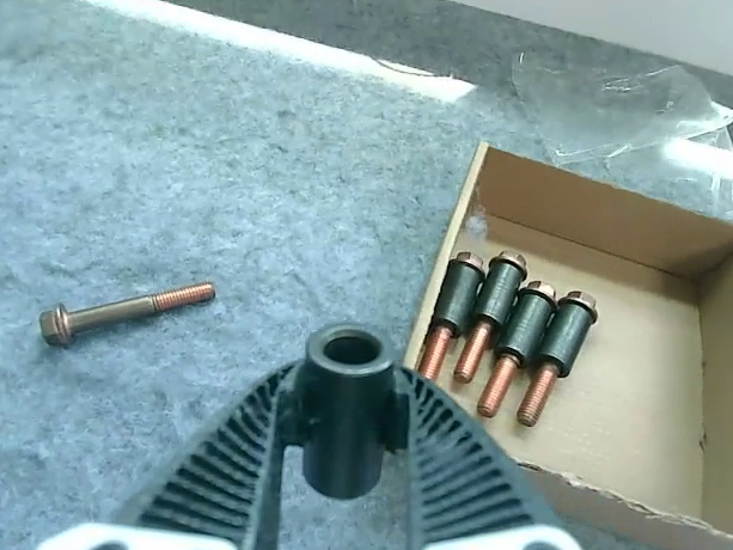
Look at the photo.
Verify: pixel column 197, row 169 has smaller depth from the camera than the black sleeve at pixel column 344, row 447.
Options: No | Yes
No
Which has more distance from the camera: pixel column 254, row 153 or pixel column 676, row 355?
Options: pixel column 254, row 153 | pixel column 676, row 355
pixel column 254, row 153
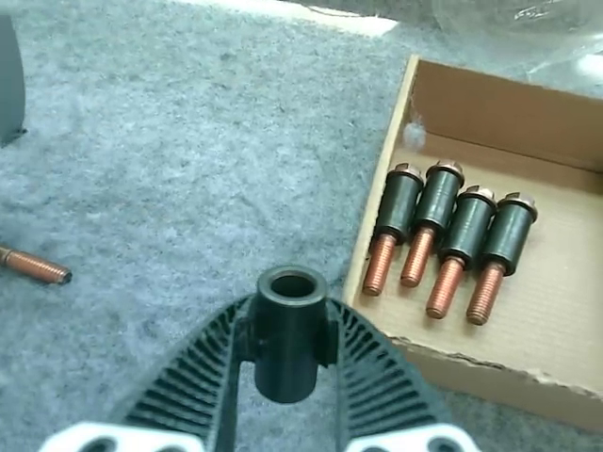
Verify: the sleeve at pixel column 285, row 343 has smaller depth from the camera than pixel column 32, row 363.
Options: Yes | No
Yes
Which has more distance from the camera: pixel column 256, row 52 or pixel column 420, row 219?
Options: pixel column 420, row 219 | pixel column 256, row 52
pixel column 256, row 52
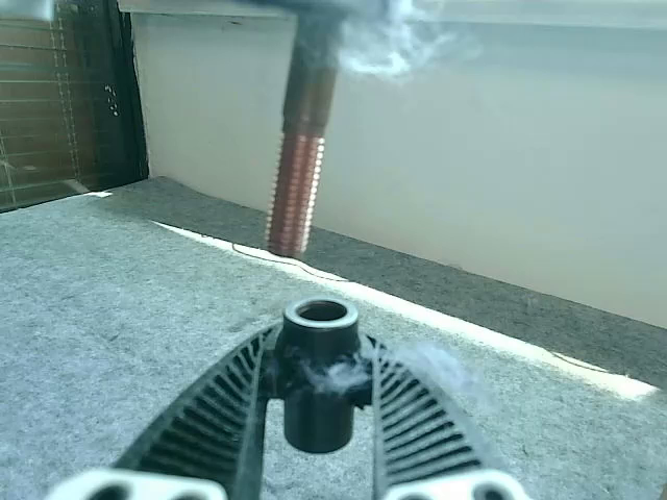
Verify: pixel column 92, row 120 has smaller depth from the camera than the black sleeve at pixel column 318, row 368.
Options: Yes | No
No
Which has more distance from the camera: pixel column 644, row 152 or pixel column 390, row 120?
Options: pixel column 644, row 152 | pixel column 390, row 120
pixel column 390, row 120
